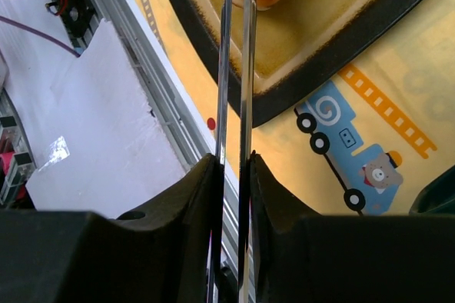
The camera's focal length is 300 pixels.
Q: Estimate how far from the lens the dark square plate at <346, 22> is.
A: The dark square plate at <346, 22> sits about 8.6 inches away.
Q: Does the dark square plate at <346, 22> appear on the left or right relative to the tool tip?
A: The dark square plate at <346, 22>? right.
